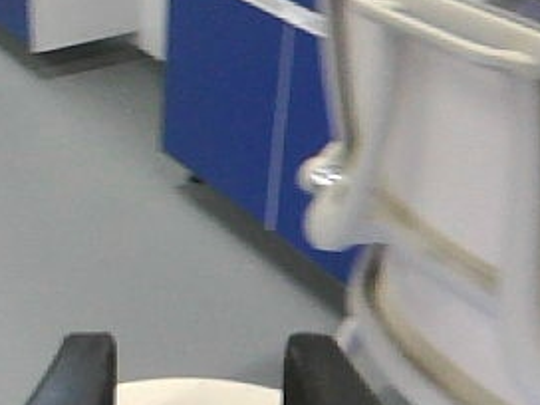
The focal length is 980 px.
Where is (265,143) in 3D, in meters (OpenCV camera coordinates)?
(-0.009, -0.109, 1.819)

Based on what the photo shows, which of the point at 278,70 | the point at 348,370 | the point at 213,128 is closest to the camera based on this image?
the point at 348,370

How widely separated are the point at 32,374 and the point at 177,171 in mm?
742

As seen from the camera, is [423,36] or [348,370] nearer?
[348,370]

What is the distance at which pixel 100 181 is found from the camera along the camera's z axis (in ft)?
7.20

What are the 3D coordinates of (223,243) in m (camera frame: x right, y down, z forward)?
(-0.095, 0.083, 2.005)

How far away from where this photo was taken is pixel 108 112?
2510 millimetres

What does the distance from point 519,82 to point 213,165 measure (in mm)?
1309

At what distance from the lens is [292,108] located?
172.6cm

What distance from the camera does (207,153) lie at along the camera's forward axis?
200.3 cm

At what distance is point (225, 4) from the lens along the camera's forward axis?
71.41 inches

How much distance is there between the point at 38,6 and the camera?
2.54 metres

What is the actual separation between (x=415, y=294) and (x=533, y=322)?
0.610 ft

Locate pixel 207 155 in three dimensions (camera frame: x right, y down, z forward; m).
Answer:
(-0.128, -0.096, 2.005)

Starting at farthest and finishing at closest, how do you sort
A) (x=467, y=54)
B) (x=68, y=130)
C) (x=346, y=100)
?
(x=68, y=130), (x=346, y=100), (x=467, y=54)

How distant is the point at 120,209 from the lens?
2099 millimetres

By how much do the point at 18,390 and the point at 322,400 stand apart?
61.82 inches

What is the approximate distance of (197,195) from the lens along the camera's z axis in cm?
216.4

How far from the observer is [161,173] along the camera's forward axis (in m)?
2.25

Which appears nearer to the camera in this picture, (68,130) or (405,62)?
(405,62)

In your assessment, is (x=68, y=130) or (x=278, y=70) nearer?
(x=278, y=70)

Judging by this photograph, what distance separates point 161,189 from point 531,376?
1.44 metres

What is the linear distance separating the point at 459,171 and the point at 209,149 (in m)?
1.20
